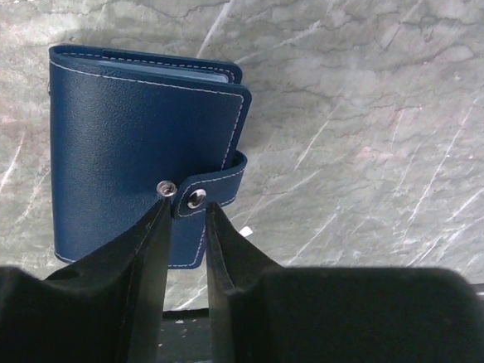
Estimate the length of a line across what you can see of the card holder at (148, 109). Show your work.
Actual size ≈ 8.3 cm
Edges: (51, 152), (245, 164)
Size in pixels = √((245 - 51)² + (164 - 152)²) = 194 px
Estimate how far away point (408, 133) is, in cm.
19.6
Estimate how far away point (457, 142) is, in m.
0.21
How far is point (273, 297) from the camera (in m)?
0.03
